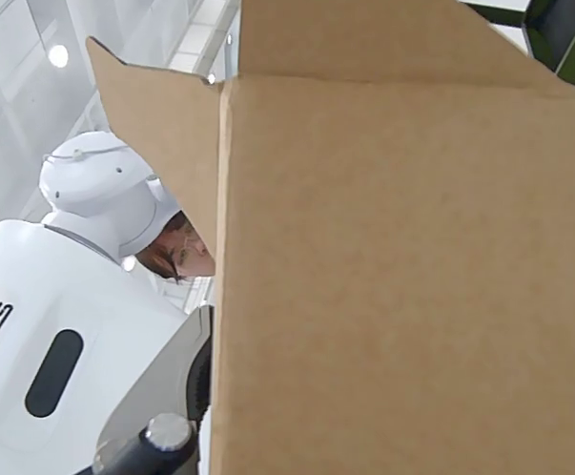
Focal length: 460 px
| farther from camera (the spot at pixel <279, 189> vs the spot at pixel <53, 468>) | spot at pixel <53, 468> |
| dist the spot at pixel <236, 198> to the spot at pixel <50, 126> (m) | 5.824 |
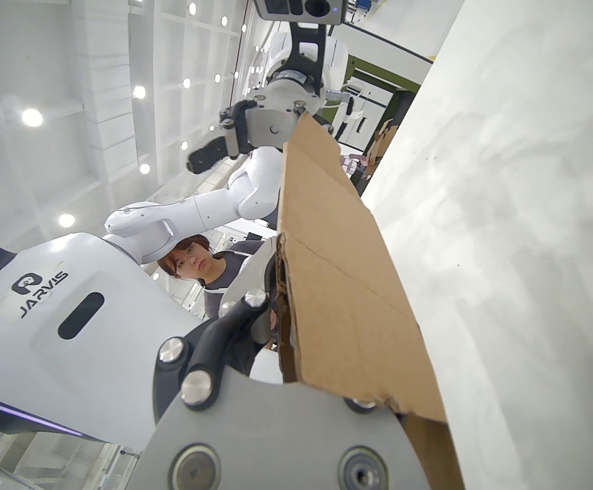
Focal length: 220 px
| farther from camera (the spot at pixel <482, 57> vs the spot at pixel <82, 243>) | spot at pixel <82, 243> |
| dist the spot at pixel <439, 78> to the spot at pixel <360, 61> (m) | 0.377 |
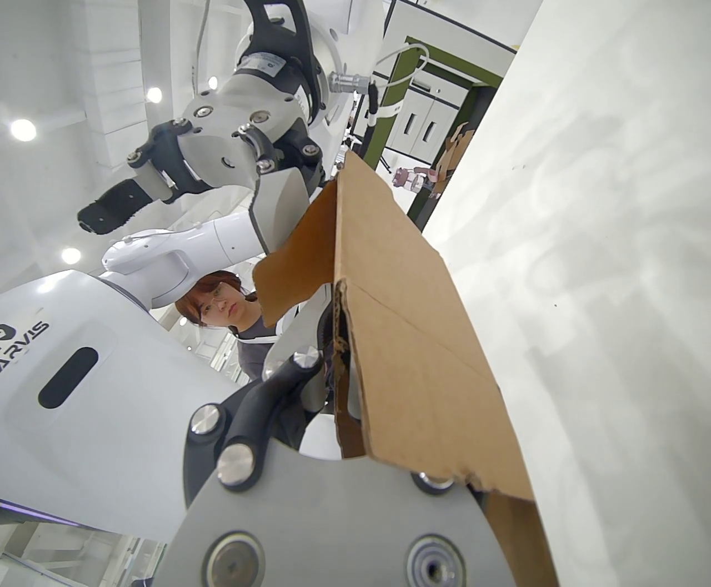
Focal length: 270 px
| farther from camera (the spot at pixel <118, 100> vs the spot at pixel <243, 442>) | spot at pixel <118, 100> |
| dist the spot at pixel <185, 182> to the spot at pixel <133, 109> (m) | 5.390 |
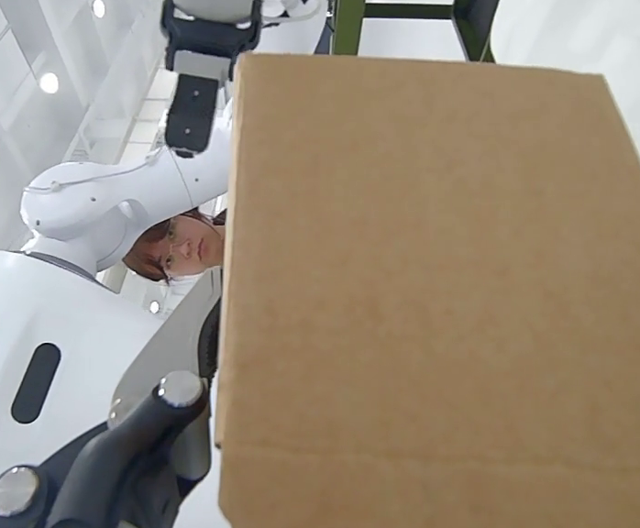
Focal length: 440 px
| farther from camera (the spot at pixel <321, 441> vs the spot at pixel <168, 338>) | spot at pixel <168, 338> |
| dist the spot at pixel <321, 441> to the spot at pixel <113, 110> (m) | 6.667 |
